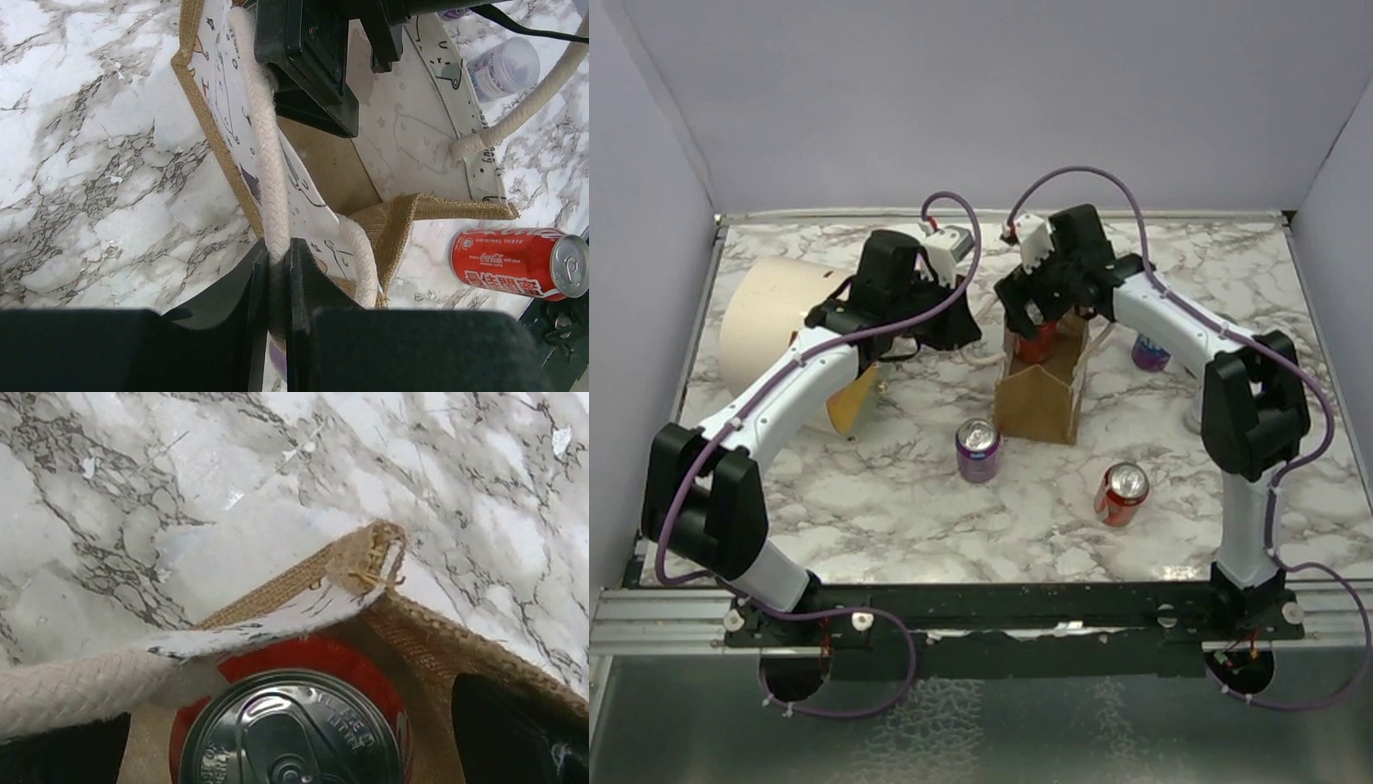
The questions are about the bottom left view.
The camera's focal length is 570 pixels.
the red aluminium beverage can @ x=289, y=773 separation from fingertips: 25 mm
